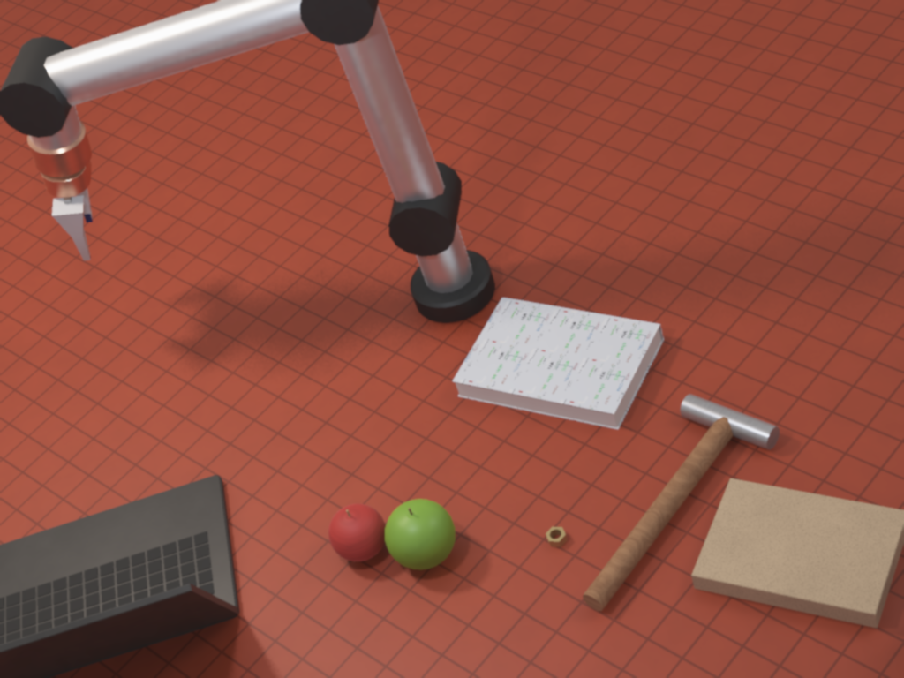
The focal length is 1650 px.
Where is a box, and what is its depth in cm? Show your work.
Position in the image: (802, 552)
Opposite edges: (710, 530), (895, 570)
Span in pixels = sqrt((895 - 710)**2 + (570 - 530)**2) = 189 px
Real span ~ 19.0 cm
Distance = focal length * real span / span in pixels = 1650 * 19.0 / 189 = 165.9 cm
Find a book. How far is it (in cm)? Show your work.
Position in the image: (560, 362)
Opposite edges: (475, 344), (643, 377)
Span in pixels = sqrt((643 - 475)**2 + (377 - 344)**2) = 171 px
Real span ~ 21.0 cm
Distance = focal length * real span / span in pixels = 1650 * 21.0 / 171 = 202.6 cm
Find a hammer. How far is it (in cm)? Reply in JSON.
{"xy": [679, 488], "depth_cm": 175.5}
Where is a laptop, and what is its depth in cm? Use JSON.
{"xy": [115, 576], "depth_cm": 188.2}
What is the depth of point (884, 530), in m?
1.65
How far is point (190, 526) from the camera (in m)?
1.91
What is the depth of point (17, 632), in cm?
185.9
